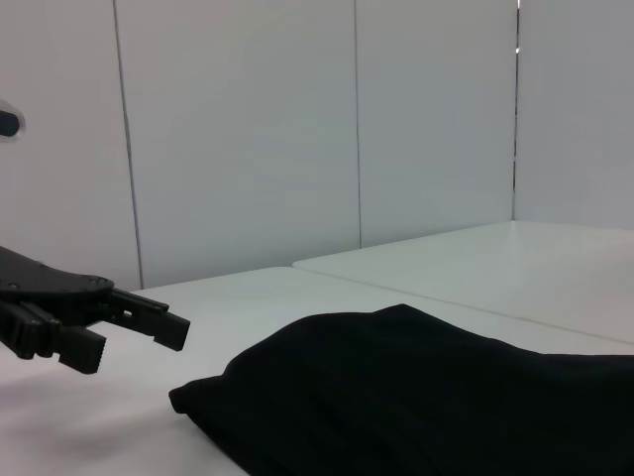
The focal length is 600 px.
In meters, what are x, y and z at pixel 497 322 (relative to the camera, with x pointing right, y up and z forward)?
(0.172, -0.082, 0.595)

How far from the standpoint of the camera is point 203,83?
2.903 feet

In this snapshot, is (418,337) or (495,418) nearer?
(495,418)

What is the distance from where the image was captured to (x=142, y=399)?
455 millimetres

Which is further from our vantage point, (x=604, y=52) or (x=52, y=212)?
(x=604, y=52)

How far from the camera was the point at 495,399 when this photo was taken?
41.2 centimetres

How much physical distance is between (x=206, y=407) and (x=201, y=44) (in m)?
0.62

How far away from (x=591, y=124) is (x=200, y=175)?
0.73m

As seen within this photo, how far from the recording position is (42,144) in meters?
0.78

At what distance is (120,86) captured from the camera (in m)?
0.82

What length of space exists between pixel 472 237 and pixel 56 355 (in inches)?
30.59

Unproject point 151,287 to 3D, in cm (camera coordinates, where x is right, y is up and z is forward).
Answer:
(-25.0, -6.9, 87.3)

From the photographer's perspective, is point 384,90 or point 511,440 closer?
point 511,440

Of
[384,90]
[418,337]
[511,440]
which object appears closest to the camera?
[511,440]

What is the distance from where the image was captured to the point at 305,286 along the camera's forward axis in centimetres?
80.0

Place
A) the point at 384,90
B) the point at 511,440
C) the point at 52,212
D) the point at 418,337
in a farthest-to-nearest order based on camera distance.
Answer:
the point at 384,90 > the point at 52,212 > the point at 418,337 > the point at 511,440

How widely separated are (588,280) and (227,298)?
450 millimetres

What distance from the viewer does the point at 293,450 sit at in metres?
0.35

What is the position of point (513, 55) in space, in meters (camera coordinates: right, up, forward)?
(0.388, 0.375, 1.233)

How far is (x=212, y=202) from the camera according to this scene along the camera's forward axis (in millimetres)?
916

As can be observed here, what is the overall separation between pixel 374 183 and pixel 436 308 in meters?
0.47

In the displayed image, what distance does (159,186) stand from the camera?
0.87m

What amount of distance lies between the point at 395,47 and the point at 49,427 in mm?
867
